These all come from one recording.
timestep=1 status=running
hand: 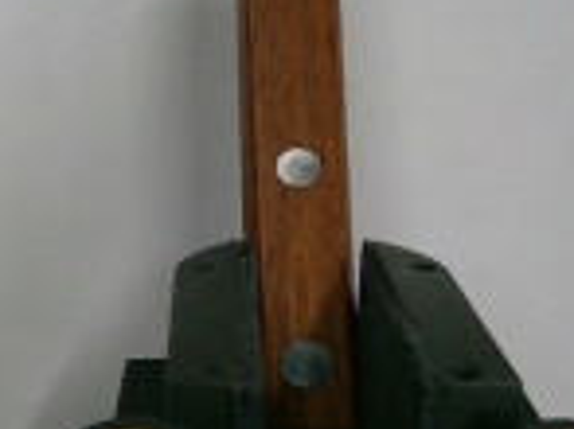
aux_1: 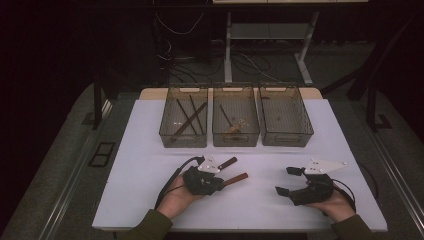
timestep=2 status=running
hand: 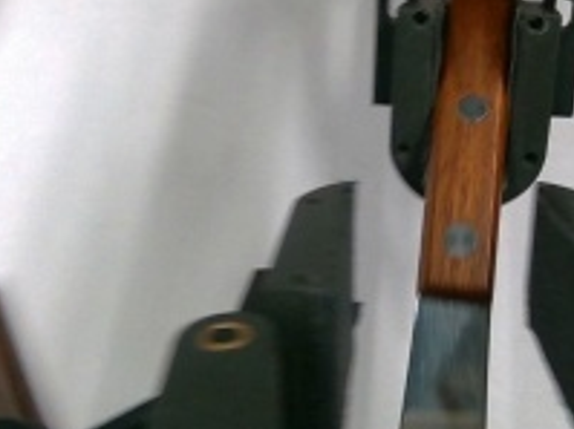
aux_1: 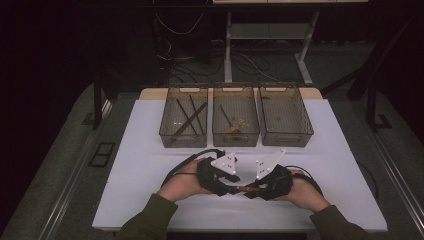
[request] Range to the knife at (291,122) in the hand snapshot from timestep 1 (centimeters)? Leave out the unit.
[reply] 10.0
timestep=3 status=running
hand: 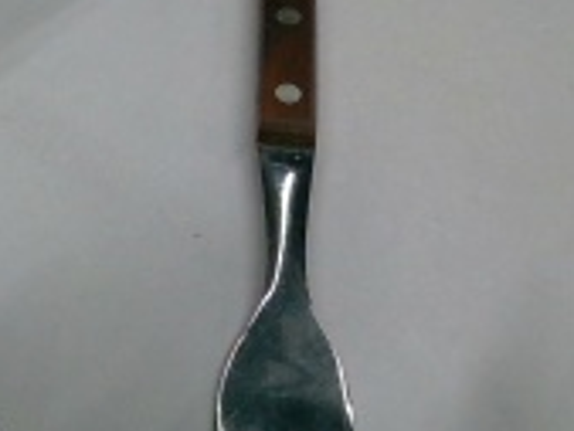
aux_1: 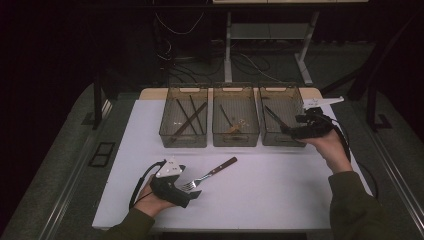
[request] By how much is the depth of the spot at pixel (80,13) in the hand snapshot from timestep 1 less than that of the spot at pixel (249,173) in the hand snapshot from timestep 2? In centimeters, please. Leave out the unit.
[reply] 3.8
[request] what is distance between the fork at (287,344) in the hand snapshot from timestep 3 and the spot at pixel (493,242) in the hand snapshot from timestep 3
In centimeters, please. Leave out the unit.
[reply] 5.1
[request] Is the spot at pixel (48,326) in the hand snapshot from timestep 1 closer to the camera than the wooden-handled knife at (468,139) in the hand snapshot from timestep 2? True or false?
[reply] False
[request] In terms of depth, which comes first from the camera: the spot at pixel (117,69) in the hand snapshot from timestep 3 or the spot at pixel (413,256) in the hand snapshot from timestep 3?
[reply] spot at pixel (413,256) in the hand snapshot from timestep 3
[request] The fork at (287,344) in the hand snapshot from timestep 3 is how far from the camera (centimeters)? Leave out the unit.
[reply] 13.7
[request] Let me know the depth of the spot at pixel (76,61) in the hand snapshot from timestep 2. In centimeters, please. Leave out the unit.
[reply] 21.8
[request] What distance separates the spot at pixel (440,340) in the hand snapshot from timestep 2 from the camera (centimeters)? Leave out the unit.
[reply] 8.3
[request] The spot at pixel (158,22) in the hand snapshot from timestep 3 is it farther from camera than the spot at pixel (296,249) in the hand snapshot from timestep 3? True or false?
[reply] True
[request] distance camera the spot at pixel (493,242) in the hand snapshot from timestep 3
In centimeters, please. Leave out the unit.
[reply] 15.6
